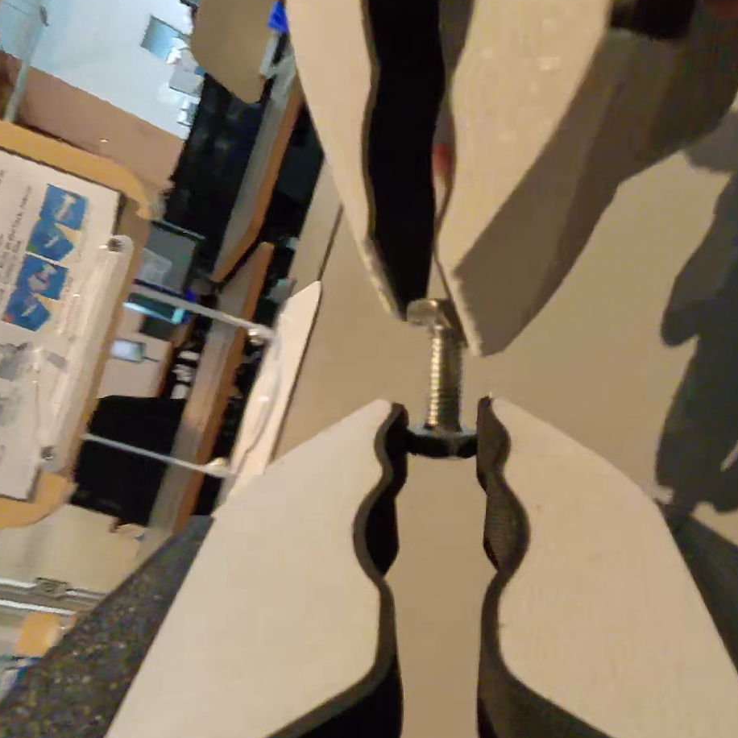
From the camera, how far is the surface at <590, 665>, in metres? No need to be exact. 0.07 m
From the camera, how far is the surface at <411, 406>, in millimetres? 306 mm
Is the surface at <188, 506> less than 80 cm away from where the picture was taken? no
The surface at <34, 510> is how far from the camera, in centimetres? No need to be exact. 59 cm
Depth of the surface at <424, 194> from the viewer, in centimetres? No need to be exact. 12 cm
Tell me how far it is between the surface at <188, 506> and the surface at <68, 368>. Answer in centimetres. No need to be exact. 119 cm
